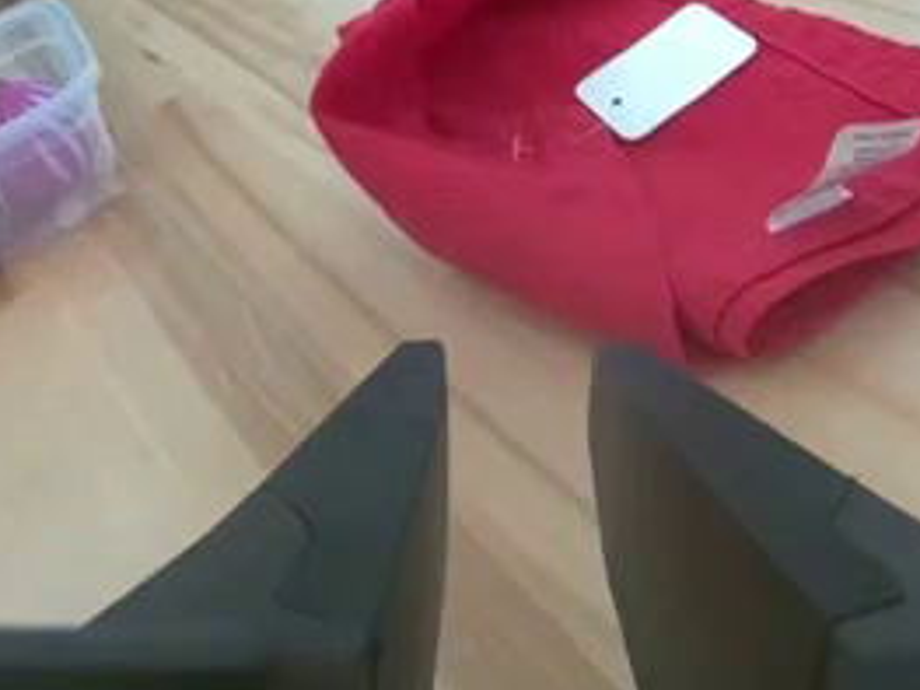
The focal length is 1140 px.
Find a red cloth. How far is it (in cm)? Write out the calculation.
Position in the image: (599, 222)
Opposite edges: (369, 15), (908, 250)
Size in pixels = √((908 − 369)² + (250 − 15)²) = 588 px
Actual size ≈ 16.2 cm
Depth = focal length × actual size / size in pixels = 1140 × 16.2 / 588 = 31.4 cm
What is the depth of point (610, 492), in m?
0.098
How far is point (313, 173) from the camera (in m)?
0.408
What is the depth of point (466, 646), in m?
0.240
